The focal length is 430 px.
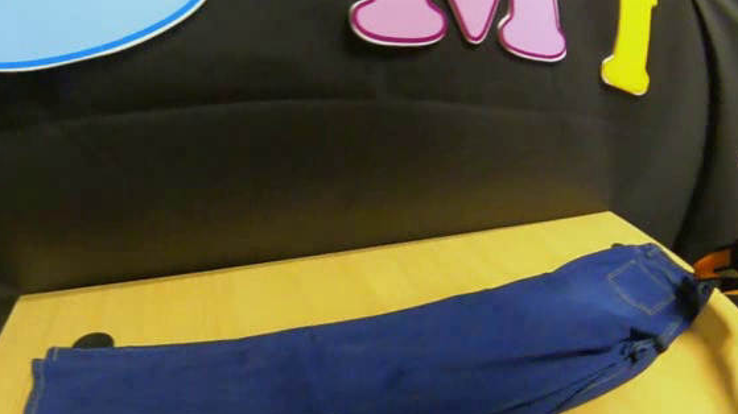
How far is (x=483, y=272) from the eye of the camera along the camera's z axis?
0.63 meters

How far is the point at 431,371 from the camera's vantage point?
1.338 feet

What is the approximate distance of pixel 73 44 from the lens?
27.4cm

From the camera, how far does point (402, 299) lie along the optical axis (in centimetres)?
55.0

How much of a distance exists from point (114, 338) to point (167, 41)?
382 millimetres

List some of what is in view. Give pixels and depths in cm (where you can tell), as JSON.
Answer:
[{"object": "waist", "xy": [650, 289]}, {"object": "jeans", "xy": [339, 381], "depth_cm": 38.5}, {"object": "cuffs", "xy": [36, 408], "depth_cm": 27.0}]

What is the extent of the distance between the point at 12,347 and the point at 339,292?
1.443 ft

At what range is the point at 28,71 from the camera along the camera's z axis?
268 millimetres

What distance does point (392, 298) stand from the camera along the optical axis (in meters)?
0.55

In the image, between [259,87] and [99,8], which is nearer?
[99,8]

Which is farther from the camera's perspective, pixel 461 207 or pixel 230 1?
pixel 461 207

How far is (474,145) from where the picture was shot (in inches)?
22.96

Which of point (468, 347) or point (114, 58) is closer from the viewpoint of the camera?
point (114, 58)

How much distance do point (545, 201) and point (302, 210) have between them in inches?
18.95

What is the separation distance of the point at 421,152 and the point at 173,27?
1.111 ft

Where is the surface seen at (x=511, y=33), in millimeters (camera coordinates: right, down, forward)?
(212, -259, 503)

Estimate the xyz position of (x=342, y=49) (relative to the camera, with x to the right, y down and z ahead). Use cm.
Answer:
(-1.4, -18.1, 40.6)

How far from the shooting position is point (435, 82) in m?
0.48
